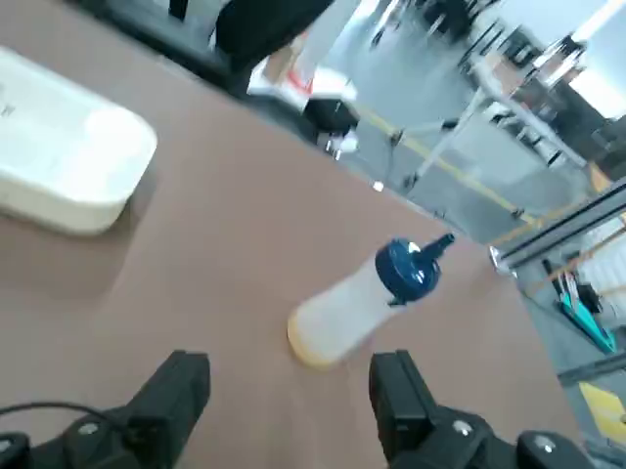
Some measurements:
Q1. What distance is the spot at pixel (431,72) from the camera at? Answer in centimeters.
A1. 452 cm.

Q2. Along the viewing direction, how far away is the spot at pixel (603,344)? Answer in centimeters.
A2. 268 cm.

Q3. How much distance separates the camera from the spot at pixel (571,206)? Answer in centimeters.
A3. 265 cm.

